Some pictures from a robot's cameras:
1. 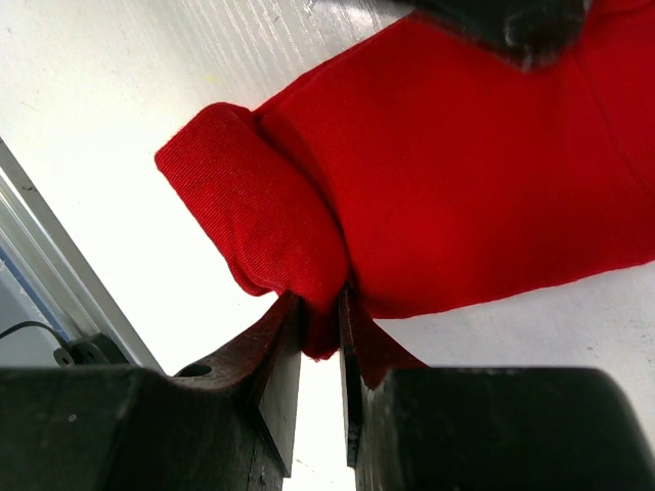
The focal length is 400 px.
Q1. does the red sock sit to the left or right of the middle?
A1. right

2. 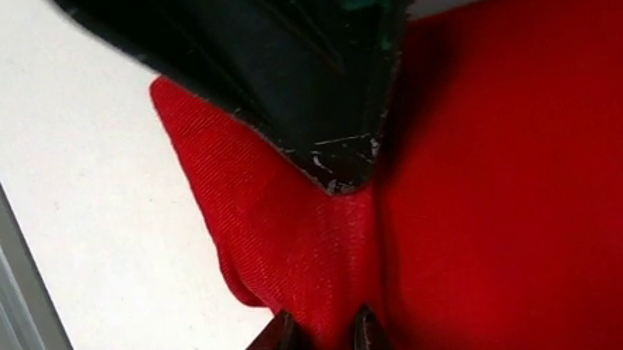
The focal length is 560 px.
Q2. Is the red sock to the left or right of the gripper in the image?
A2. right

